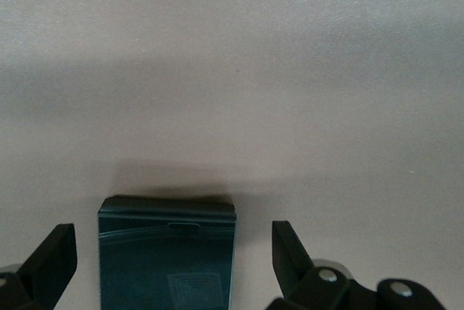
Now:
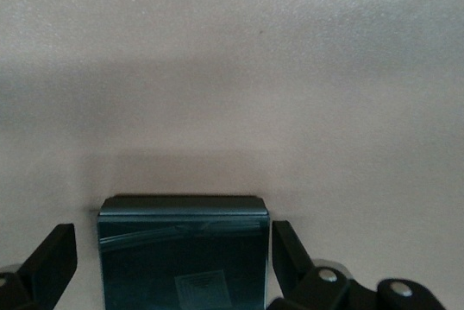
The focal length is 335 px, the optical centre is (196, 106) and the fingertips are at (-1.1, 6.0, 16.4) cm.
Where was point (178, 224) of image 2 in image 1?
[172, 223]
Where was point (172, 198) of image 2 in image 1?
[165, 200]
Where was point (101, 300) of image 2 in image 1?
[98, 294]
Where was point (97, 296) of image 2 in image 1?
[94, 290]
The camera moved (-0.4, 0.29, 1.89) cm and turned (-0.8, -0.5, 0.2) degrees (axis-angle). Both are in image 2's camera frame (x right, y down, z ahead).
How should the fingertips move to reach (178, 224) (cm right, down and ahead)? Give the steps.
In image 1: (172, 223)
Lens distortion: small
Corrected for the turn = (172, 223) rotated by (0.8, 0.5, -0.2) degrees = (175, 218)
Disparity in y = 218 - 224 = -6 px, too small to triangulate
Depth by eye ≈ 13.4 cm
Right of the camera = (x - centre x) · depth / focal length = (178 - 196) · 13.4 / 335 = -0.7 cm
Down from the camera = (y - centre y) · depth / focal length = (224 - 106) · 13.4 / 335 = 4.7 cm
Offset = (right, down, depth) - fingertips = (-0.7, 4.7, 13.4) - (-1.1, 6.0, 16.4) = (0.4, -1.3, -3.0) cm
Is that point where the fingertips would close? maybe
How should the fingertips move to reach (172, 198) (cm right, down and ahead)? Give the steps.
In image 1: (165, 200)
Lens distortion: small
Corrected for the turn = (165, 200) rotated by (0.8, 0.5, -0.2) degrees = (168, 195)
Disparity in x = 168 - 172 = -4 px, too small to triangulate
Depth by eye ≈ 14.7 cm
Right of the camera = (x - centre x) · depth / focal length = (172 - 196) · 14.7 / 335 = -1.1 cm
Down from the camera = (y - centre y) · depth / focal length = (198 - 106) · 14.7 / 335 = 4.0 cm
Offset = (right, down, depth) - fingertips = (-1.1, 4.0, 14.7) - (-1.1, 6.0, 16.4) = (0.0, -2.0, -1.7) cm
Is that point where the fingertips would close? no
